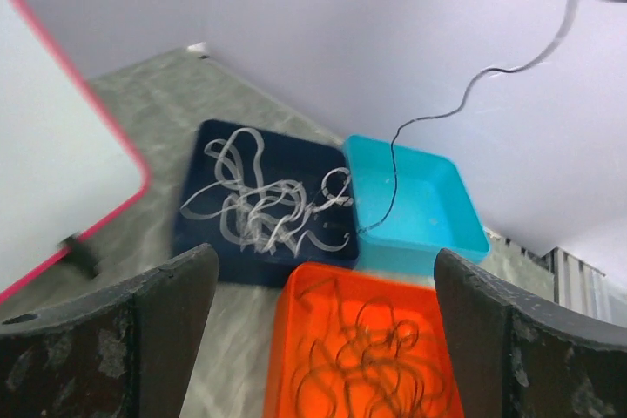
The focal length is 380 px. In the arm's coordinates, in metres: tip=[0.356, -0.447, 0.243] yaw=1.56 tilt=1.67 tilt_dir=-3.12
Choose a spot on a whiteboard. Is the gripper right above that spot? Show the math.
Whiteboard: at (59, 170)
Going straight down, the gripper lands: below the image
Gap right in the image ≈ -0.191 m
Gap up in the image ≈ 0.149 m
Image right, in the arm's axes = (cos(yaw), sin(yaw)) = (cos(1.56), sin(1.56)) = (0.011, 1.000)
Image up, in the arm's axes = (-sin(yaw), cos(yaw)) = (-1.000, 0.011)
Move = gap right × image right + gap up × image up = -0.191 × (0.011, 1.000) + 0.149 × (-1.000, 0.011) = (-0.151, -0.189) m
Goal = tip + move = (0.356, -0.447) + (-0.151, -0.189) = (0.205, -0.636) m
Distance to move = √((-0.151)² + (-0.189)²) = 0.242 m
Lined up (within 0.02 m)? 0.242 ≥ 0.02, so no
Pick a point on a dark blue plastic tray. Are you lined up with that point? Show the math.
Dark blue plastic tray: at (300, 160)
Going straight down, the gripper lands: below the image
Gap right in the image ≈ 0.017 m
Gap up in the image ≈ 0.303 m
Image right, in the arm's axes = (cos(yaw), sin(yaw)) = (cos(1.56), sin(1.56)) = (0.011, 1.000)
Image up, in the arm's axes = (-sin(yaw), cos(yaw)) = (-1.000, 0.011)
Move = gap right × image right + gap up × image up = 0.017 × (0.011, 1.000) + 0.303 × (-1.000, 0.011) = (-0.303, 0.020) m
Goal = tip + move = (0.356, -0.447) + (-0.303, 0.020) = (0.053, -0.427) m
Distance to move = √((-0.303)² + 0.020²) = 0.304 m
Lined up (within 0.02 m)? 0.304 ≥ 0.02, so no
